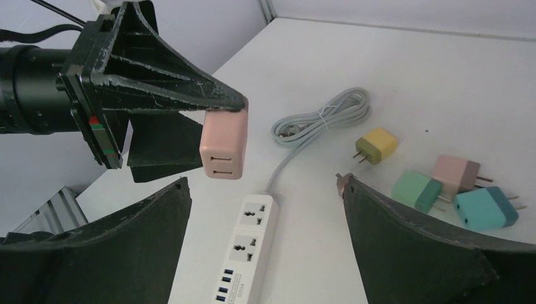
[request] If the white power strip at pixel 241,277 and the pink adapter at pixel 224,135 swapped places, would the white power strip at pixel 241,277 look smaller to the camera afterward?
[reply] no
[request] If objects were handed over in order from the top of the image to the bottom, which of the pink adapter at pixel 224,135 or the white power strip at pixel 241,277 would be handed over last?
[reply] the white power strip
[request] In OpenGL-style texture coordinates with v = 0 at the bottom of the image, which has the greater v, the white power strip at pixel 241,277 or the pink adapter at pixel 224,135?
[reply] the pink adapter
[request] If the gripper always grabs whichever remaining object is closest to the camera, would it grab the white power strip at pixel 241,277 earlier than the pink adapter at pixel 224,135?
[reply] no
